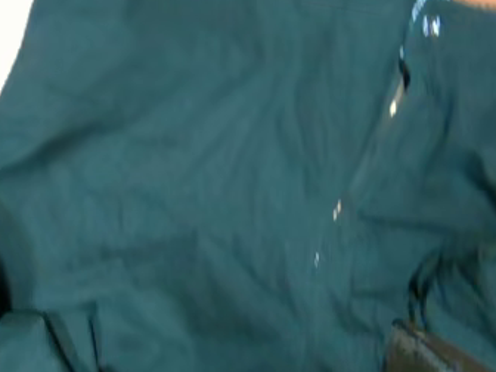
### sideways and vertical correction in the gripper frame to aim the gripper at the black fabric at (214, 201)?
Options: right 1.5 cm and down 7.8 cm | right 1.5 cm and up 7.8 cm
right 1.5 cm and down 7.8 cm

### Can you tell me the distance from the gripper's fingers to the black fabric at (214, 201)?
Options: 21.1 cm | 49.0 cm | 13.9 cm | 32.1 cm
21.1 cm

